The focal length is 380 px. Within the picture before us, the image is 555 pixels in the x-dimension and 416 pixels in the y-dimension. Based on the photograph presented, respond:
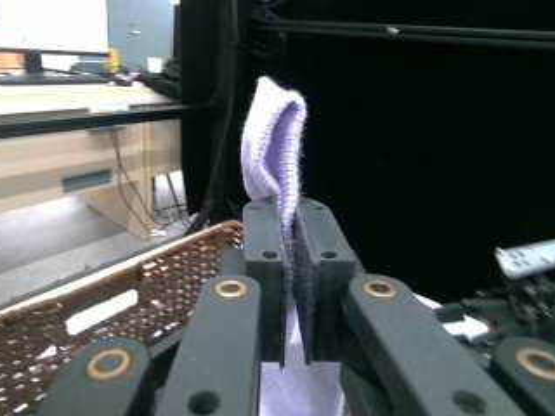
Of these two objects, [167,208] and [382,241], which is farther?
[167,208]

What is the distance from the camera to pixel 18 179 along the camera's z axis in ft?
4.399

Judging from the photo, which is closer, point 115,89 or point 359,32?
point 359,32

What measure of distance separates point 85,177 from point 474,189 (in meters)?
1.458

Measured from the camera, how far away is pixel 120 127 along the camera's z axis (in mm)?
1593

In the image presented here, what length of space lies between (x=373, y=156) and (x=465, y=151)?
28.9 cm

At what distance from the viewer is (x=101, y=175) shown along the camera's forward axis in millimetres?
1607

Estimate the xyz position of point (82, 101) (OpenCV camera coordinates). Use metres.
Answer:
(-0.735, -0.403, 1.356)

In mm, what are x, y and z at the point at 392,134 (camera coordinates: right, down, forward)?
(376, -243, 1273)

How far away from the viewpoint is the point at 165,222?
203.7cm

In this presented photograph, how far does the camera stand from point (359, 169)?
1.387 m

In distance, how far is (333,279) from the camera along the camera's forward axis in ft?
0.264

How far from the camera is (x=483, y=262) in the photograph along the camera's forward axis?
47.22 inches

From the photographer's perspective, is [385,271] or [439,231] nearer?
[439,231]

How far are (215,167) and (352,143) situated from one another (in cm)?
62.6

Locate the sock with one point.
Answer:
(274, 148)

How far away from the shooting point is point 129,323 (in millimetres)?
396

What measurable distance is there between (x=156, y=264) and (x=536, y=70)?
105.4 cm
